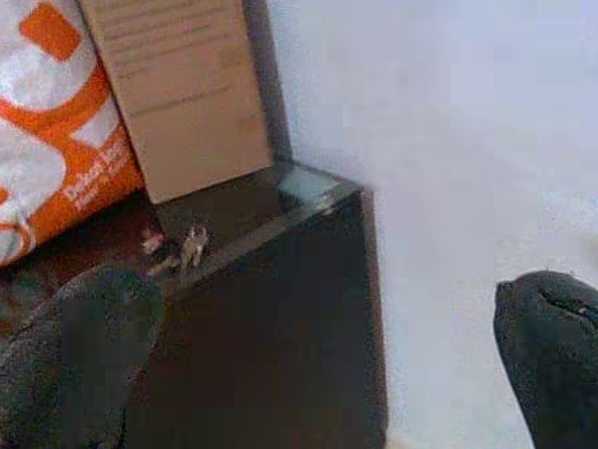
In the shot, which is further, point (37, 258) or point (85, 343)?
point (37, 258)

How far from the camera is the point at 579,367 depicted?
0.075 meters

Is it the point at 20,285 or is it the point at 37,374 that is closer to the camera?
the point at 37,374

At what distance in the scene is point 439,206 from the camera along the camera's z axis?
60.6 centimetres

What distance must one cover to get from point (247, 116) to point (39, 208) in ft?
0.867

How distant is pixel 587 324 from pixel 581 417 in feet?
0.042

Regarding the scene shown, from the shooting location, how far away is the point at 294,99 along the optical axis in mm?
711

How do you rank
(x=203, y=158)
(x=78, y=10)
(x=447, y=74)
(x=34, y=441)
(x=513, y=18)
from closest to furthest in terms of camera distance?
(x=34, y=441)
(x=513, y=18)
(x=447, y=74)
(x=78, y=10)
(x=203, y=158)

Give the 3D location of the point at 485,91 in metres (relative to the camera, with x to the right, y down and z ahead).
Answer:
(0.164, -0.117, 0.503)

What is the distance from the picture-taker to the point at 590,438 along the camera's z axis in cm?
7.3

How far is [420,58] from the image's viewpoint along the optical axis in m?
0.541

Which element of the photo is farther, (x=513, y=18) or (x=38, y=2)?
(x=38, y=2)

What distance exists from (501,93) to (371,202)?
231mm

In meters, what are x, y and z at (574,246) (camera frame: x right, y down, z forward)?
(0.242, 0.019, 0.497)

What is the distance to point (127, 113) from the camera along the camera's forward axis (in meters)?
0.635

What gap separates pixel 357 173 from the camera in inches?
26.97

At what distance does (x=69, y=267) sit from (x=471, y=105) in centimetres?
44.7

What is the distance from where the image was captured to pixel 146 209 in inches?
26.95

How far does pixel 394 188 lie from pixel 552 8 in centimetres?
26.0

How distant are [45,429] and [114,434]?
0.74 inches

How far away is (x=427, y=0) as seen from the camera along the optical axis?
50.8cm

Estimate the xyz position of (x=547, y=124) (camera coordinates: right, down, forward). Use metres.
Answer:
(0.204, -0.082, 0.470)

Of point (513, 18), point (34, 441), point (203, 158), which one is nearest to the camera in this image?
point (34, 441)
